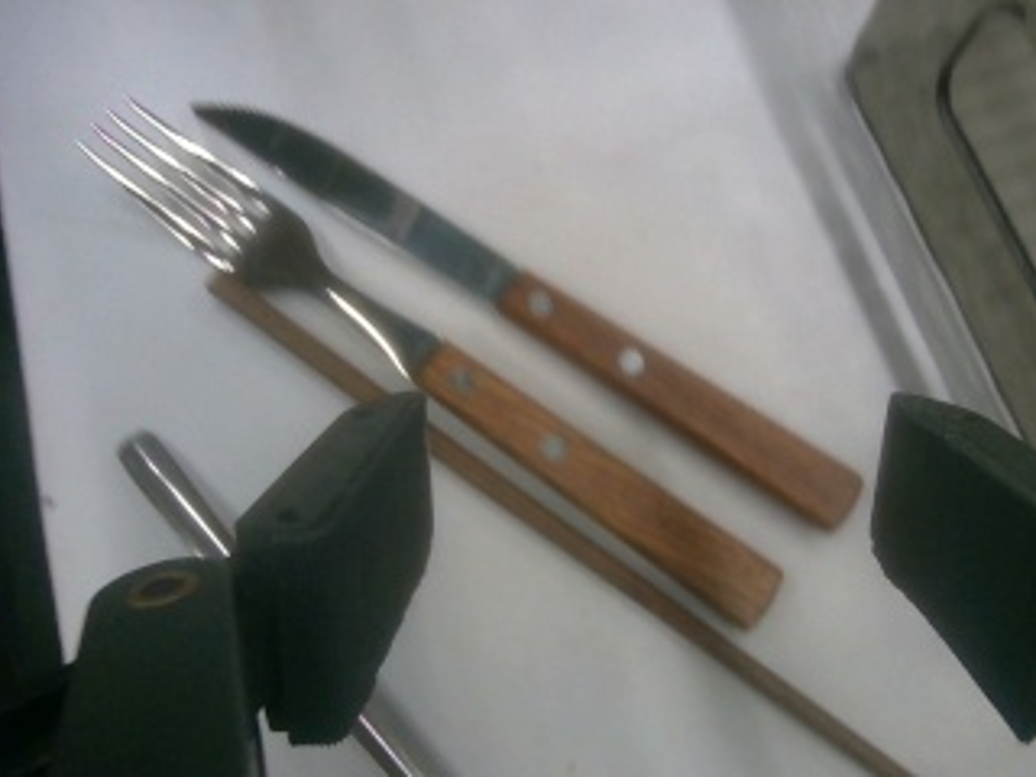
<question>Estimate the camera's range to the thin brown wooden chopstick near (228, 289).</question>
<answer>7.3 in</answer>
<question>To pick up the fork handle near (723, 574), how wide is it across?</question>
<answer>0.6 in</answer>
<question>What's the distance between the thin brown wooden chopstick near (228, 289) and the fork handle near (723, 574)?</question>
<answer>5.7 in</answer>
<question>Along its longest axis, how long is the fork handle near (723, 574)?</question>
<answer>3.8 in</answer>
